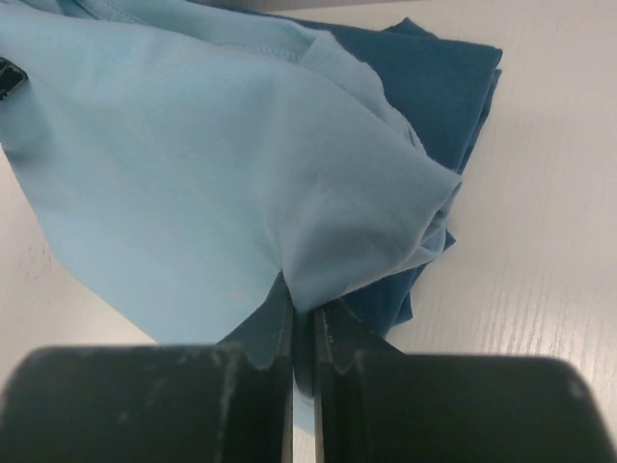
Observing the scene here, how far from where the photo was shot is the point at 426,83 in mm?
226

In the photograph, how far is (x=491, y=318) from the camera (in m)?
0.220

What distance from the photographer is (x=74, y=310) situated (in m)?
0.349

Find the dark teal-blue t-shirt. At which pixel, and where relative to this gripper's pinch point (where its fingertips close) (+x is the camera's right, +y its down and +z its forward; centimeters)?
[440,77], offset (7.9, -11.2, 7.4)

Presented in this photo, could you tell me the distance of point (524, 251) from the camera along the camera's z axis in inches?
8.54

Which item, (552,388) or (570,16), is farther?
(570,16)

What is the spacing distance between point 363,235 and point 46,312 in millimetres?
379

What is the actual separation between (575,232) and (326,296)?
17.5cm

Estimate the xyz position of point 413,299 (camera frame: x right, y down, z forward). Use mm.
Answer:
(65, 40, 237)

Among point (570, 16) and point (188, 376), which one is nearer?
point (188, 376)

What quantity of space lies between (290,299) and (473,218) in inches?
6.32

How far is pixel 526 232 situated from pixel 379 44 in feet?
0.481

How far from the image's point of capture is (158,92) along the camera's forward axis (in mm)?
126

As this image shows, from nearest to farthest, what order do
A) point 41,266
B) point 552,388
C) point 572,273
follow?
point 552,388 < point 572,273 < point 41,266

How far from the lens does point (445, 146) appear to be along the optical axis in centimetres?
22.4

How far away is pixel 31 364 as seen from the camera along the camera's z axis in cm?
3.3

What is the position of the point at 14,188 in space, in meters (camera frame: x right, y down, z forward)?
(-0.313, -0.051, 0.396)

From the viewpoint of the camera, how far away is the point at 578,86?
21.3cm

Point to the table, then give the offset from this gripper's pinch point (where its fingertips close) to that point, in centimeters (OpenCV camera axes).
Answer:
(549, 242), offset (13.8, -1.4, 6.3)
